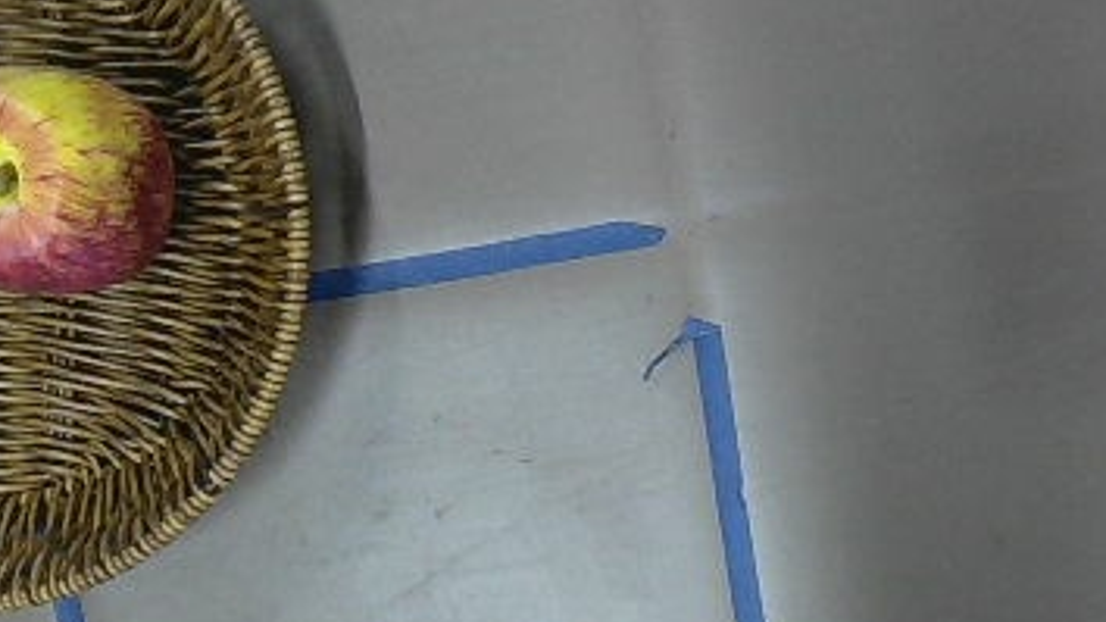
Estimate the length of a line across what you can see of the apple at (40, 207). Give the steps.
True span: about 6.4 cm
Edges: (40, 70), (40, 295)
Apparent span = 295 - 70 = 225 px
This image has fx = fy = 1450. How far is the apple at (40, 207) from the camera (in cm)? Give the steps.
Distance from the camera = focal length * true span / apparent span = 1450 * 6.4 / 225 = 41.2 cm
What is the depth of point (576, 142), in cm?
47.2
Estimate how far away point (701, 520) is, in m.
0.486
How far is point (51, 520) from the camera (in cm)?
48.4
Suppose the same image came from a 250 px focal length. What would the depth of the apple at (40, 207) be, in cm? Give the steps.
Distance from the camera = focal length * true span / apparent span = 250 * 6.4 / 225 = 7.1 cm
